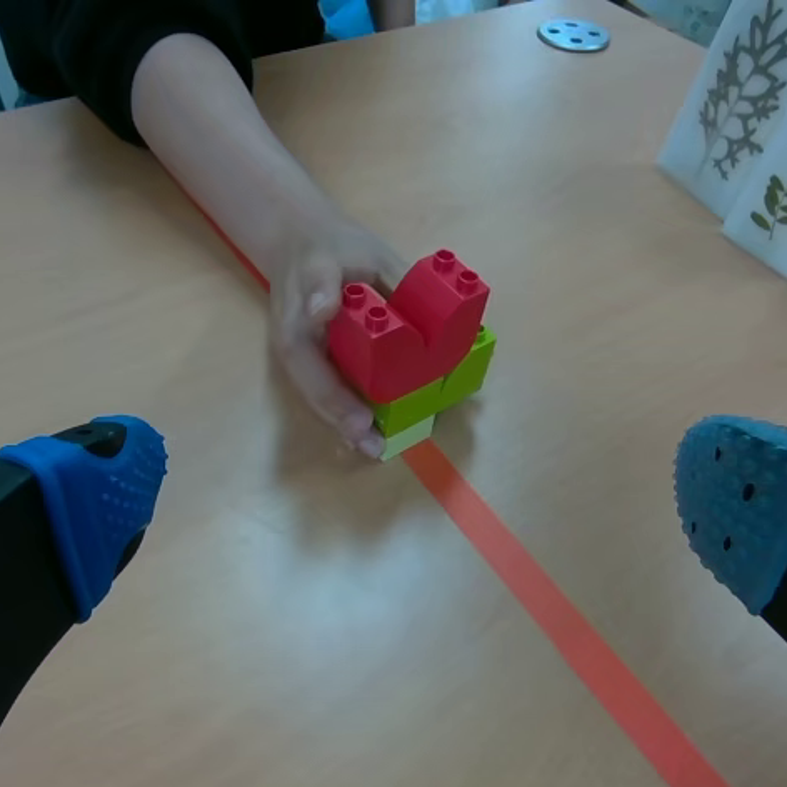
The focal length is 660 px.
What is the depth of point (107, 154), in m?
0.490
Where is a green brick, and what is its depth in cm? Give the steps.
Location: (466, 379)
Edge pixels: (444, 409), (494, 338)
Size in pixels = sqrt((494 - 444)^2 + (409 - 338)^2) = 87 px
Physical size ≈ 4.6 cm
Depth = focal length * physical size / size in pixels = 660 * 4.6 / 87 = 34.9 cm
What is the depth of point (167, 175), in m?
0.477
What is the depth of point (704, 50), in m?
0.655
